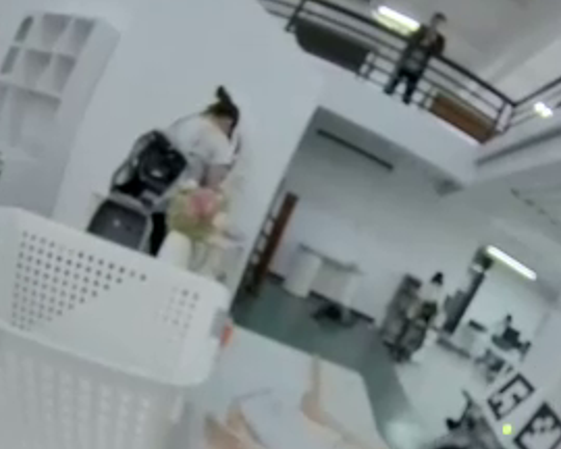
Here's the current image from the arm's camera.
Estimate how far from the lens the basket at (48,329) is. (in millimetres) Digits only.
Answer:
425
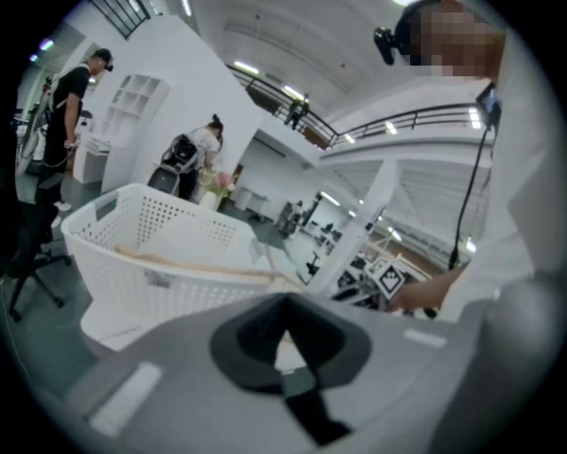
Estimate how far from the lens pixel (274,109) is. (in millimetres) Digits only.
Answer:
2967
